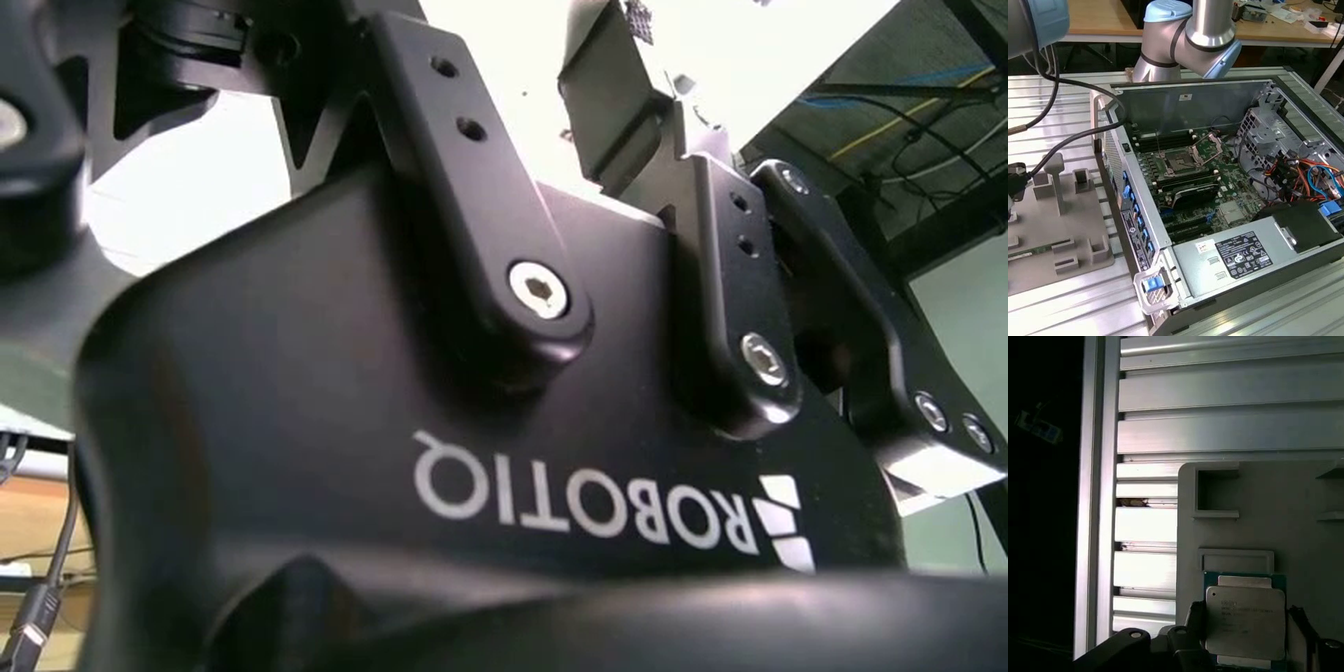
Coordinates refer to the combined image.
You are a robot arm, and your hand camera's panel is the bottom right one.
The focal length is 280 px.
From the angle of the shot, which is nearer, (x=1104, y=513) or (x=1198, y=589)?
(x=1198, y=589)

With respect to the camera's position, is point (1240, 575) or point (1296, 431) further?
point (1296, 431)

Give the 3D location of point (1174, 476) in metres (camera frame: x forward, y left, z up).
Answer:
(0.241, 0.002, 0.023)

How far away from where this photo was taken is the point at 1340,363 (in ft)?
0.74

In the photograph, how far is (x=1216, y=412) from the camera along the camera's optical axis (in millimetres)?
240

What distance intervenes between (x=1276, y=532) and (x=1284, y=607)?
78mm

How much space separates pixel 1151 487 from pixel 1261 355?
5.67 inches

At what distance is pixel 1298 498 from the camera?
214mm

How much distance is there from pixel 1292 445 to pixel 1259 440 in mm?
26

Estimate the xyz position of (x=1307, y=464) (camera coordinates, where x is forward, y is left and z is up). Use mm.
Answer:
(215, -99, 30)

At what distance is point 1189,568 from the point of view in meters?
0.22

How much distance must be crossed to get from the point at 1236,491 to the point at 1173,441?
0.232ft

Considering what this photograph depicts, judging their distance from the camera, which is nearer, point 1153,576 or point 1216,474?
point 1216,474

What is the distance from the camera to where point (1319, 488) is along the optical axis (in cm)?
21.2

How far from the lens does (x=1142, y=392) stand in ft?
0.83

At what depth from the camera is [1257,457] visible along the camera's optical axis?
232mm

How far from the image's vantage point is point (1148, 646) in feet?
0.36

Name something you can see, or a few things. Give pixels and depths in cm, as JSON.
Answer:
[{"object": "cpu", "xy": [1244, 619], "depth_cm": 14.9}, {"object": "ribbed aluminium table", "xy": [1247, 420], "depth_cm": 23.4}, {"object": "fixture plate", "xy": [1331, 546], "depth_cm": 20.7}]
